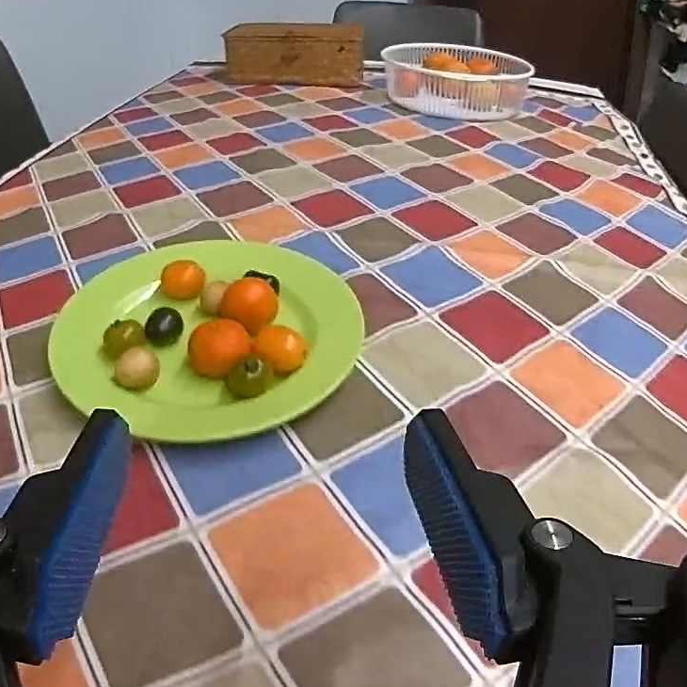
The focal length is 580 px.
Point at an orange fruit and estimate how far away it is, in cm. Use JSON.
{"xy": [219, 343], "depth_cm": 36.2}
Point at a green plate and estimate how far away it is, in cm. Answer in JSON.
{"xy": [188, 407], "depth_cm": 34.7}
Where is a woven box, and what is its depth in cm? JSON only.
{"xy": [313, 55], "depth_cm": 98.9}
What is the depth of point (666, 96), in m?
0.743
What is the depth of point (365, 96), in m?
0.952
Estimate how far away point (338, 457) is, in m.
0.320
